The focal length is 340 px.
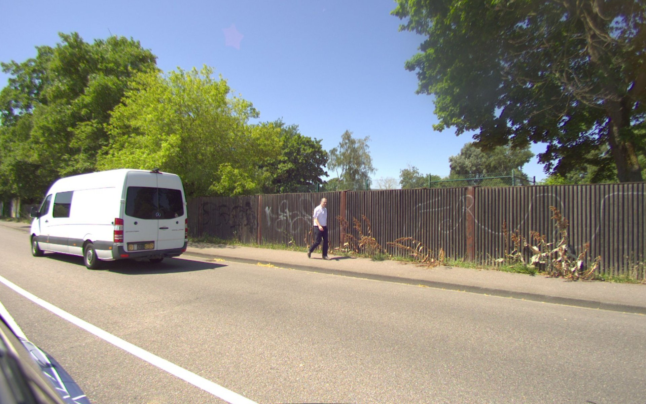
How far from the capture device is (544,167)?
56.5 ft

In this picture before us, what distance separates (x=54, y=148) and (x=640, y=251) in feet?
93.2

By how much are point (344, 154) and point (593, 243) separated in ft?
231

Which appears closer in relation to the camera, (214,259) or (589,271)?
(589,271)

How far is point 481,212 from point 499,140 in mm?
8236

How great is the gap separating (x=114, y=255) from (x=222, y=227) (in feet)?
23.1

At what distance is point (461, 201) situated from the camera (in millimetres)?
9079

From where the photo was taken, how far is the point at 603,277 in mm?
7095

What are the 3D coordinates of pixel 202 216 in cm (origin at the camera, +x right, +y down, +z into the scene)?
(-309, 42, 898)

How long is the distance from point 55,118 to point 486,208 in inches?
883

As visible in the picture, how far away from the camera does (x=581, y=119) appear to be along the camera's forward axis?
15148 mm

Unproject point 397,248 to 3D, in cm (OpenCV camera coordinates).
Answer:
(238, 141, 1011)

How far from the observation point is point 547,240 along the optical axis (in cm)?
736

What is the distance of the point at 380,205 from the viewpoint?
412 inches

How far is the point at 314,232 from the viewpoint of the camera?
9.93 metres

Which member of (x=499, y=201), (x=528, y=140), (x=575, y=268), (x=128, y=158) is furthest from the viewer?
(x=128, y=158)

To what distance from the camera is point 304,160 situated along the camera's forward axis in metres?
63.3

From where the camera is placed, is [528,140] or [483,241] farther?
[528,140]

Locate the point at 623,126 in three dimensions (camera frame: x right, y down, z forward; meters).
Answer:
(12.67, -3.02, 13.93)

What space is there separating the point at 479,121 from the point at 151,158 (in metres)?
14.0

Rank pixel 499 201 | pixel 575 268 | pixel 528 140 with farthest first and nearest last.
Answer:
1. pixel 528 140
2. pixel 499 201
3. pixel 575 268

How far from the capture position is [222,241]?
14529 millimetres

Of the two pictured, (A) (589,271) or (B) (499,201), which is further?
(B) (499,201)
